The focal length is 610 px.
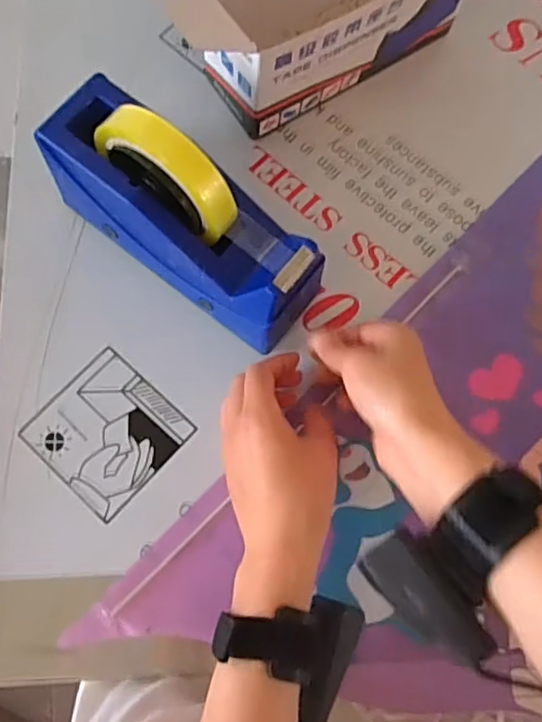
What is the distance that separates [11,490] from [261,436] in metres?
0.197

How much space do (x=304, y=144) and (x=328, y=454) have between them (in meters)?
0.269

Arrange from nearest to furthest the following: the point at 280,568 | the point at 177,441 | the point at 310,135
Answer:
the point at 280,568
the point at 177,441
the point at 310,135

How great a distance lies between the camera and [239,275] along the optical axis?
399 mm

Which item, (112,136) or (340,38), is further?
(340,38)

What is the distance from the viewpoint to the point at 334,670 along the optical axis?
36.3 cm

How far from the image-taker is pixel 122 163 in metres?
0.381

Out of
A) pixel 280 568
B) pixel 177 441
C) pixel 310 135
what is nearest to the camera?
pixel 280 568

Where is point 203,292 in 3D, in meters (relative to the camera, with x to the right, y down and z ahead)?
(-0.047, -0.048, 0.420)

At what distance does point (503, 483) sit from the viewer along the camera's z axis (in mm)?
293

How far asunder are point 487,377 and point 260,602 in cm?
24.3

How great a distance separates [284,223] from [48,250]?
0.187m

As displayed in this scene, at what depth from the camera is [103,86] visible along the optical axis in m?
0.397

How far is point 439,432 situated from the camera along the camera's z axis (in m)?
0.323

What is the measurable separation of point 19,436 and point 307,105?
34.9cm

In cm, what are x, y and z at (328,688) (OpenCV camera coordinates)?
(3.3, 19.0, 35.9)

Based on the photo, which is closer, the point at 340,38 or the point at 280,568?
the point at 280,568

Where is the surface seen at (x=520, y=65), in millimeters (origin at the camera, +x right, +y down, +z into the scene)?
(222, -263, 530)

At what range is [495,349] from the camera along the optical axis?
0.468m

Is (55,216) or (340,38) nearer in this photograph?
(340,38)

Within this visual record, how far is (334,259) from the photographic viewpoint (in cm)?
48.0

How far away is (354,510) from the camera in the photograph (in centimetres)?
43.3

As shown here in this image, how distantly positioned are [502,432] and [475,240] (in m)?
0.154
